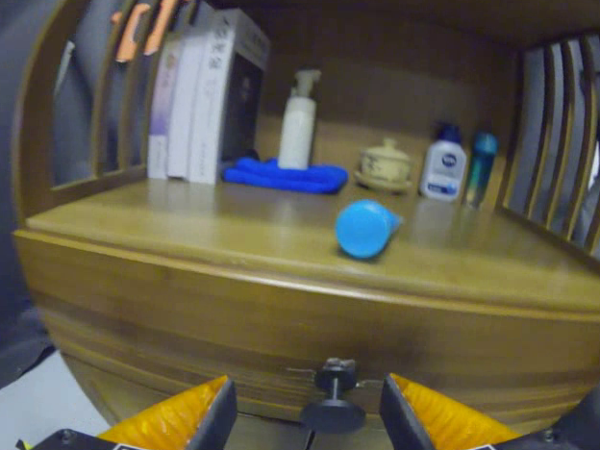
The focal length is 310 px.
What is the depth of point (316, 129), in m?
0.44
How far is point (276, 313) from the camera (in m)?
0.16
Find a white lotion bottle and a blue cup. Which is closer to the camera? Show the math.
White lotion bottle: pixel (300, 106), depth ≈ 38.8 cm
Blue cup: pixel (368, 224), depth ≈ 16.3 cm
Compare the depths: 16.3 < 38.8
Closer to the camera: blue cup
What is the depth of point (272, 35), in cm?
36.7
